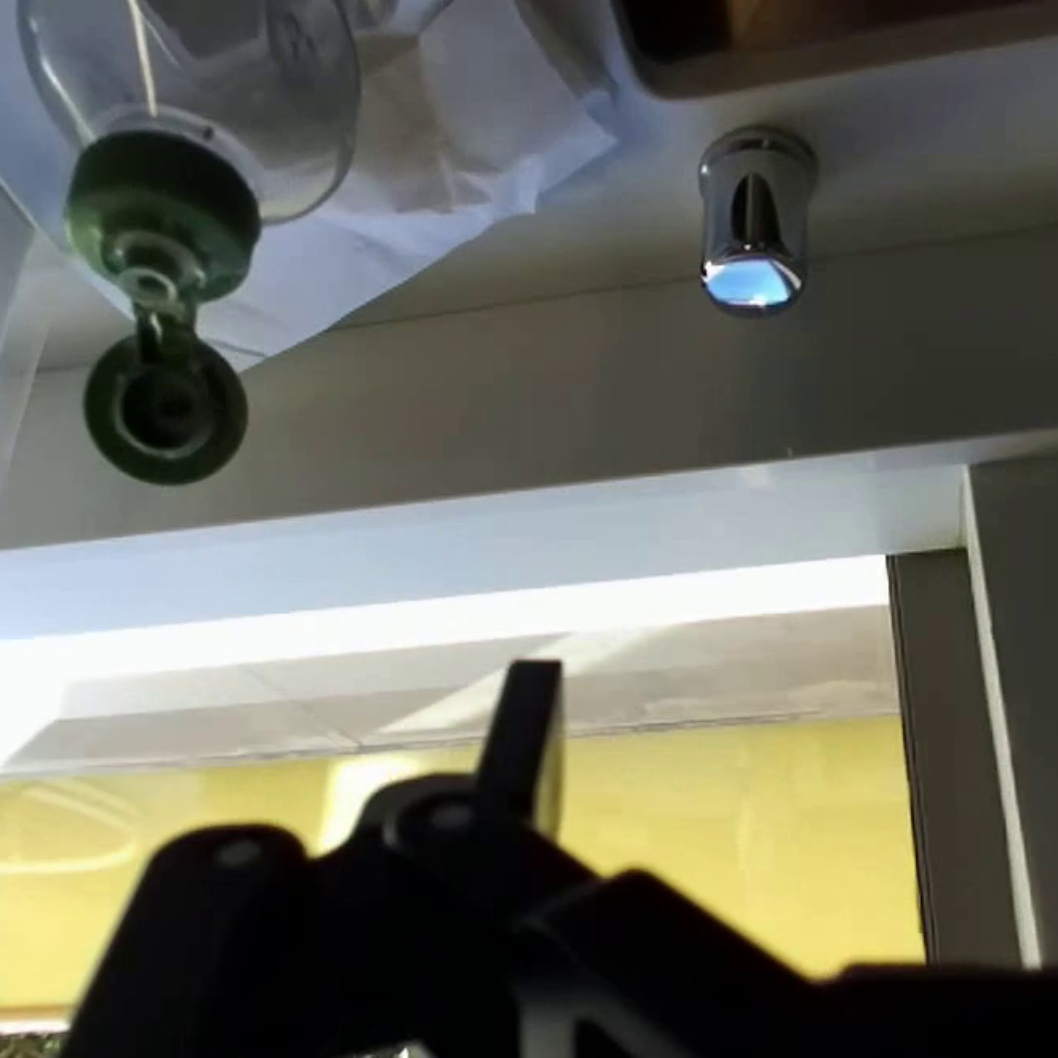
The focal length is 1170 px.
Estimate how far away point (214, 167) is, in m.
0.20
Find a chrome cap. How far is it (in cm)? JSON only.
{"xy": [758, 224], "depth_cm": 43.9}
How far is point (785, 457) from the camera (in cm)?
47.8
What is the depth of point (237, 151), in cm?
20.7
